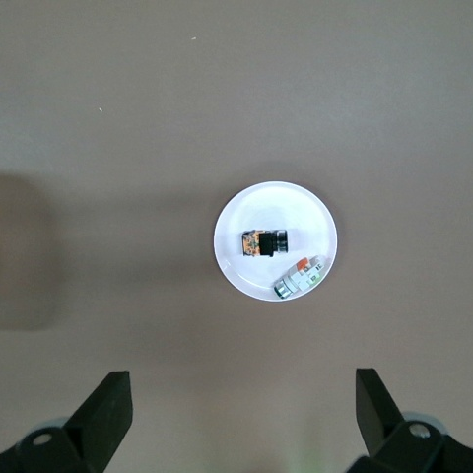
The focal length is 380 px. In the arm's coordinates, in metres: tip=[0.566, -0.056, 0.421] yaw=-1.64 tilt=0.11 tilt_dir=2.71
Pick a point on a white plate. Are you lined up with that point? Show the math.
White plate: pixel (269, 206)
Where the gripper would land: (269, 217)
Error right in the picture ≈ 0.000 m
Error up in the picture ≈ 0.017 m
Picture right, in the arm's axes = (cos(yaw), sin(yaw)) = (cos(-1.64), sin(-1.64)) = (-0.069, -0.998)
Picture up, in the arm's axes = (-sin(yaw), cos(yaw)) = (0.998, -0.069)
Move = error right * picture right + error up * picture up = 0.000 * (-0.069, -0.998) + 0.017 * (0.998, -0.069) = (0.017, -0.001) m
New position = tip + move = (0.566, -0.056) + (0.017, -0.001) = (0.583, -0.057) m
Distance to move = sqrt(0.017^2 + (-0.001)^2) = 0.017 m
Lined up (within 0.02 m)? 0.017 < 0.02, so yes
